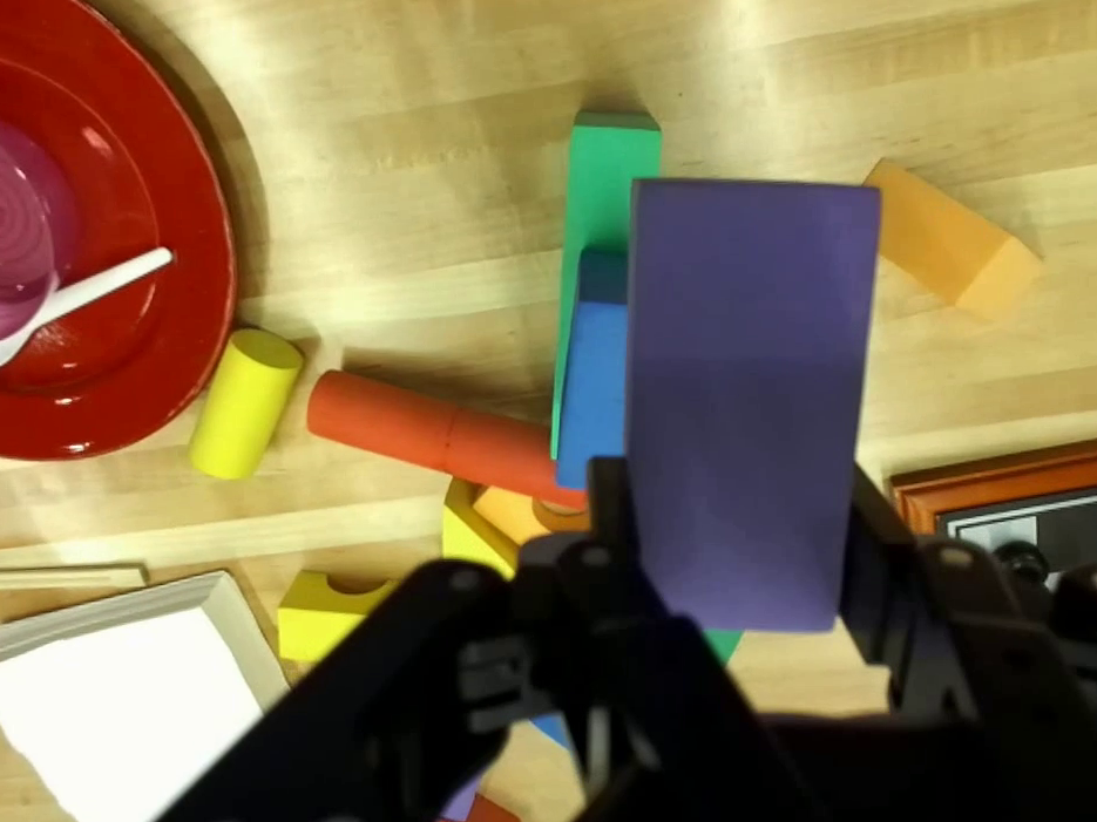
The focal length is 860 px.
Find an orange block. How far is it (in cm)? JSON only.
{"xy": [942, 244], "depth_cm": 39.6}
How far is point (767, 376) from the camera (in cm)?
13.7
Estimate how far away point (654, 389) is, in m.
0.139
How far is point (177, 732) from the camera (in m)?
0.542
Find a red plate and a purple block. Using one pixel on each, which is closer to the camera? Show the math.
Red plate: at (25, 60), depth ≈ 40.5 cm
Purple block: at (754, 250), depth ≈ 13.2 cm
Compare the depths: 13.2 < 40.5
Closer to the camera: purple block
